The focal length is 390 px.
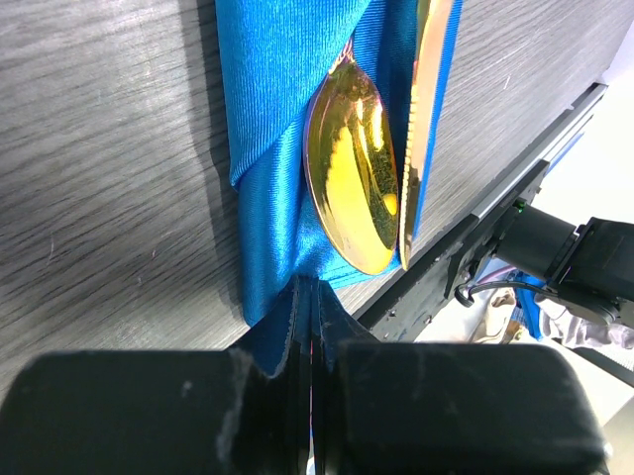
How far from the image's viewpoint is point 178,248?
106 mm

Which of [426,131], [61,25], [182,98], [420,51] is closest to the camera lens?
[61,25]

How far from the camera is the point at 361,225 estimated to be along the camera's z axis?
0.398 feet

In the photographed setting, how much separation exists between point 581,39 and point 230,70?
1.149ft

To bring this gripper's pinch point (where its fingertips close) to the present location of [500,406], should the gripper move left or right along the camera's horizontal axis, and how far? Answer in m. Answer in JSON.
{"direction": "right", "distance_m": 0.018}

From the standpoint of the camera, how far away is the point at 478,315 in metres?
0.720

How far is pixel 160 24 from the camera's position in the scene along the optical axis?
7.4 cm

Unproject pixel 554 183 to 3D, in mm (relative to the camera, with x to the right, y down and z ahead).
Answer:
(363, -86, 592)

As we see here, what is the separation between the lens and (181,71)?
3.24 inches

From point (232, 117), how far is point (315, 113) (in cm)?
2.4

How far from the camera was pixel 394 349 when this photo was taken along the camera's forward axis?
3.4cm

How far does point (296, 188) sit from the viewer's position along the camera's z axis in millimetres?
112

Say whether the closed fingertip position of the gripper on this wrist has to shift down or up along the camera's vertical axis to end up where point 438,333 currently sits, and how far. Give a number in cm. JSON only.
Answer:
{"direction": "down", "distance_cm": 10.1}

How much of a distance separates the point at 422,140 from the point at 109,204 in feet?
0.319

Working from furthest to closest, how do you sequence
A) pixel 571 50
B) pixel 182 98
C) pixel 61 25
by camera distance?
1. pixel 571 50
2. pixel 182 98
3. pixel 61 25

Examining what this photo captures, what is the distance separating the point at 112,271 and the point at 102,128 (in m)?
0.035

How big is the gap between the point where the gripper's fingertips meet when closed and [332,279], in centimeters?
1.0

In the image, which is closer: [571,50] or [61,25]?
[61,25]

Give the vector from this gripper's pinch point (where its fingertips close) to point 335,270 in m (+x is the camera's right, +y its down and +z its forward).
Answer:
(0.010, -0.006, 0.002)

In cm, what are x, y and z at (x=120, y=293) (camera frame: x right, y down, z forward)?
(-5.1, 1.4, 9.9)

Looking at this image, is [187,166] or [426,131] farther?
[426,131]

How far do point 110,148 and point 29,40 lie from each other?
22mm

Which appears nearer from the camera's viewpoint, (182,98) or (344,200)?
(182,98)

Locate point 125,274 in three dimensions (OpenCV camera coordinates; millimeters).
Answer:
(-48, 9, 97)

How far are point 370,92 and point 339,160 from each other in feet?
0.069

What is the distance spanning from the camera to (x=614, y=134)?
56.5cm

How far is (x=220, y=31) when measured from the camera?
79 millimetres
